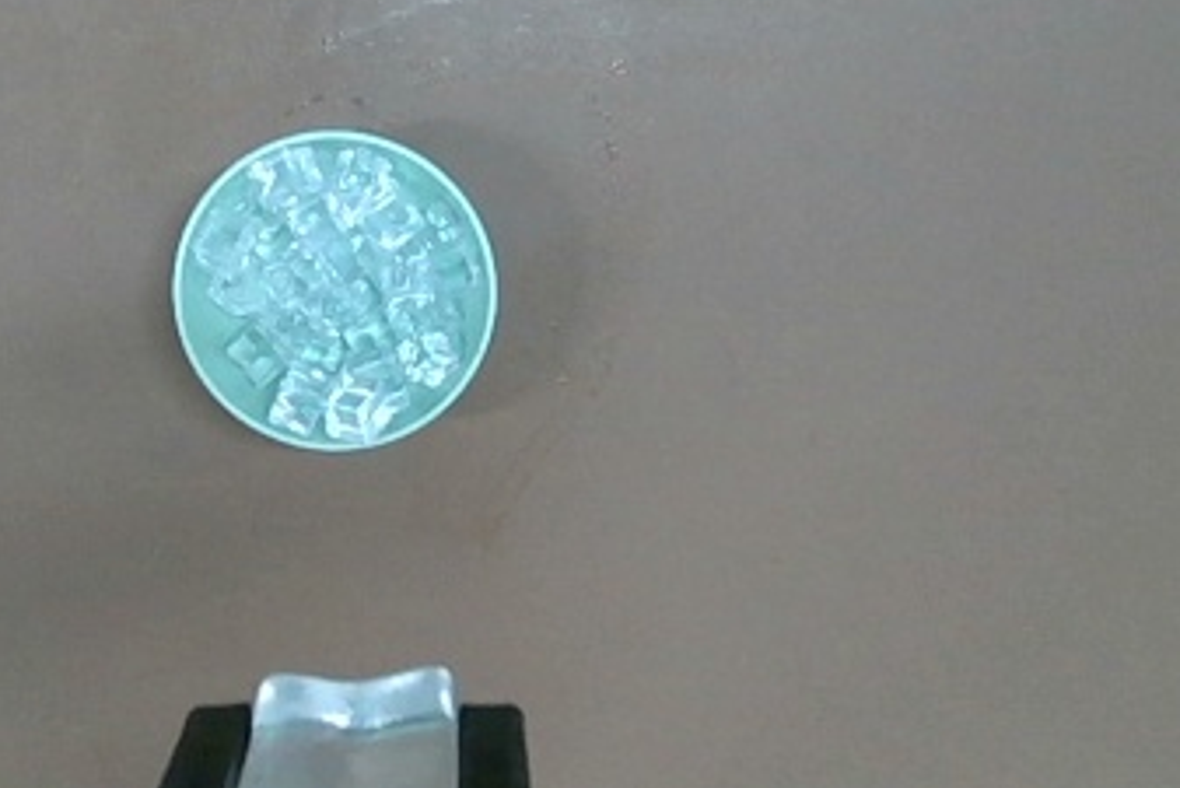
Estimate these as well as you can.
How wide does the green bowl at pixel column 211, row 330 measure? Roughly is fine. Somewhere near 0.13 m.
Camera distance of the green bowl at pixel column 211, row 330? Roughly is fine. 0.57 m from the camera.
